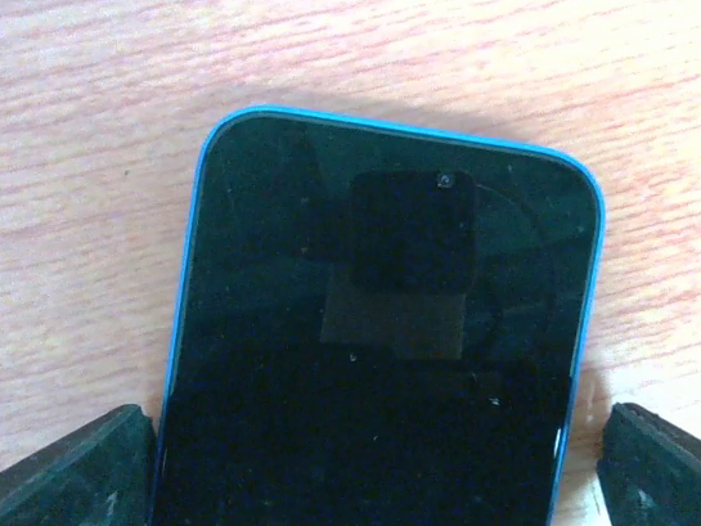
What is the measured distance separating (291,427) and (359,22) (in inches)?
3.04

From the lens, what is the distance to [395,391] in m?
0.093

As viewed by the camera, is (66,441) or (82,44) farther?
(82,44)

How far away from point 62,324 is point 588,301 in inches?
3.96

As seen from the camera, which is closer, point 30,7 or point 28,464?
point 28,464

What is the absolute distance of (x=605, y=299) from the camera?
94 mm

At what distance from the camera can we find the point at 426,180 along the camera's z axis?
3.57 inches

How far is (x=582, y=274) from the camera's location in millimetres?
90

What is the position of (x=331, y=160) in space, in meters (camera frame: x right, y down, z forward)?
(-0.003, -0.019, 0.091)

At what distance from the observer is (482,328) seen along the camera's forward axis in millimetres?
92

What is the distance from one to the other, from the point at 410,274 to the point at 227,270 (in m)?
0.034

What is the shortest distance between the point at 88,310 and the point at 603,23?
0.373 ft

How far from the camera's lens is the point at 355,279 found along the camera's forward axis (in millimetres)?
92

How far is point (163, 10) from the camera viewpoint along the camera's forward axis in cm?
9.6

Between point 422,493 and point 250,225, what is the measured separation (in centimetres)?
5.9

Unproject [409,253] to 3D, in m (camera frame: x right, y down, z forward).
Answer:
(0.011, -0.002, 0.092)

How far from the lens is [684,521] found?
0.221 feet

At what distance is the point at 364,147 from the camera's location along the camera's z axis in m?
0.091

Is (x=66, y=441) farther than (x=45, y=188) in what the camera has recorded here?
No

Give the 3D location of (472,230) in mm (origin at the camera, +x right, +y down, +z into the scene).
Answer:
(22, -6, 91)

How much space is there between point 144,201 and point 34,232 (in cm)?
2.3
